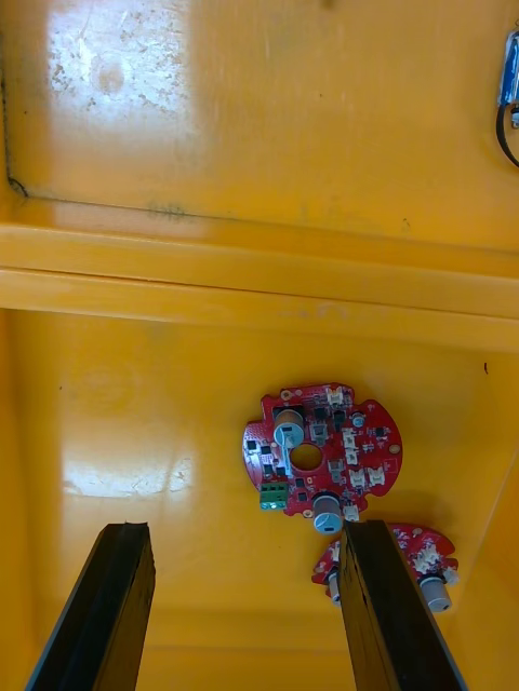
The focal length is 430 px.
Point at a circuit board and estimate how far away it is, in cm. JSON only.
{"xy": [357, 451], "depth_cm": 24.2}
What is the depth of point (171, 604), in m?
0.298
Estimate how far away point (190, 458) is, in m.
0.256
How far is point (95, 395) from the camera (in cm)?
24.0
